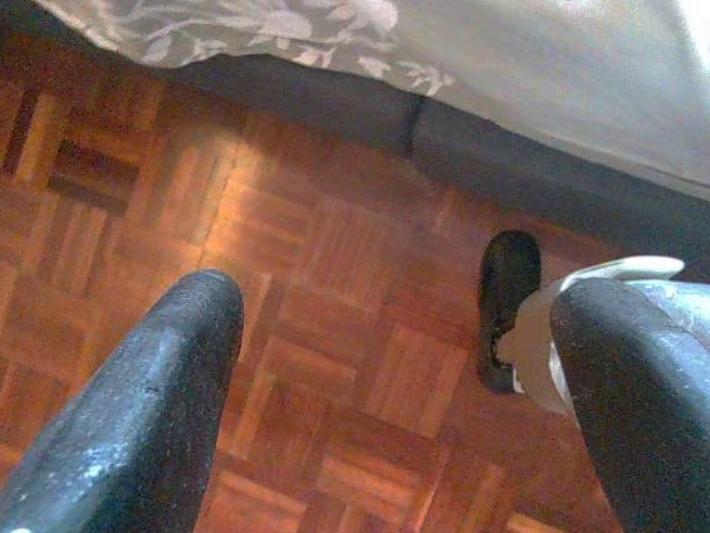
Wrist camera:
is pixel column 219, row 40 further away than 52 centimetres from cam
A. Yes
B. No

B.

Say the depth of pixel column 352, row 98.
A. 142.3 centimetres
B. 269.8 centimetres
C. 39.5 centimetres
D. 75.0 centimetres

C.

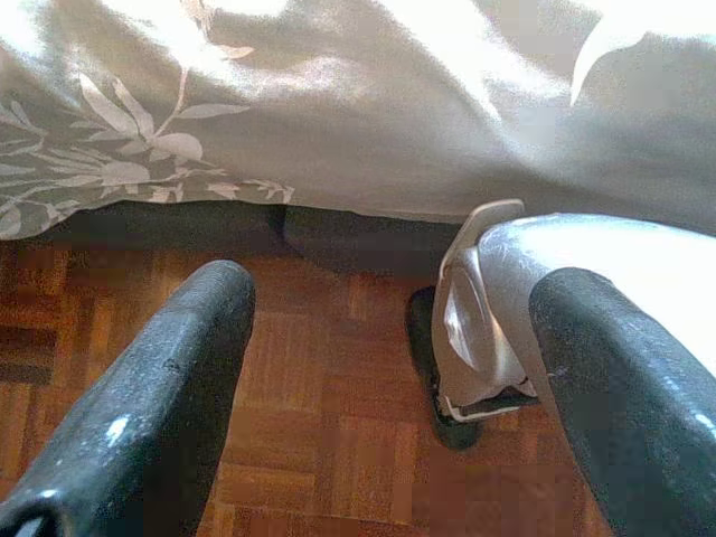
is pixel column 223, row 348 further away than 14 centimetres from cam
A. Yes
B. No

B.

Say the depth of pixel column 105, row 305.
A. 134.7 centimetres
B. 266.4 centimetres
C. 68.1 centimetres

C.

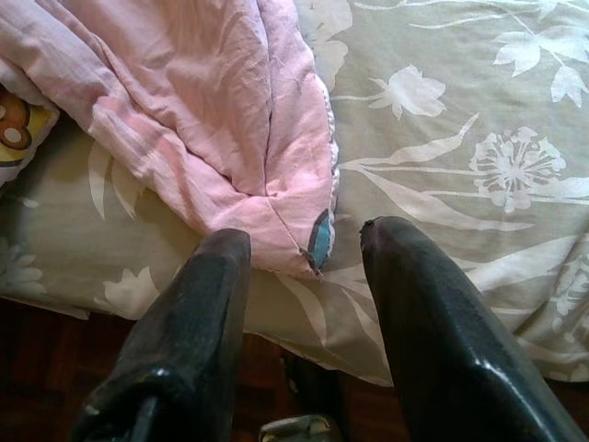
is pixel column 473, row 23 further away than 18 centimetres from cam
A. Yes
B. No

A.

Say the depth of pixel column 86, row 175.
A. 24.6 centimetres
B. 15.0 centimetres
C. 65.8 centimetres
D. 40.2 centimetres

A.

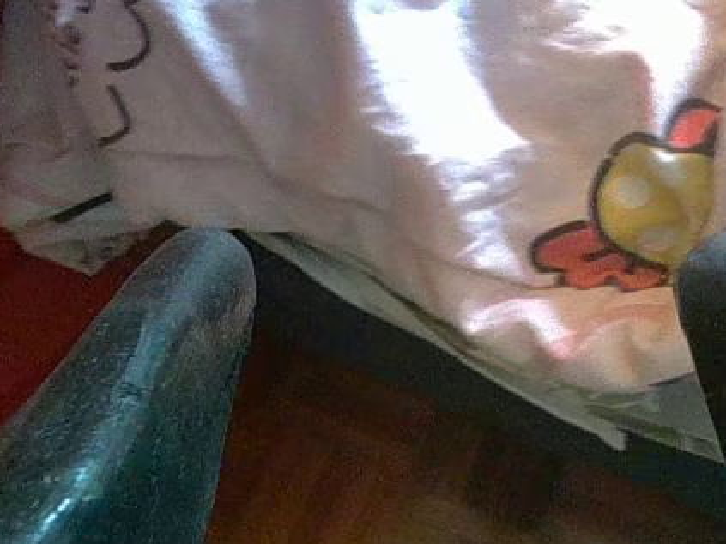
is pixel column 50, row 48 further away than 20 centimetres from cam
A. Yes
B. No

A.

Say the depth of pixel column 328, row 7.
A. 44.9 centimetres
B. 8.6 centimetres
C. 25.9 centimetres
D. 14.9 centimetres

C.

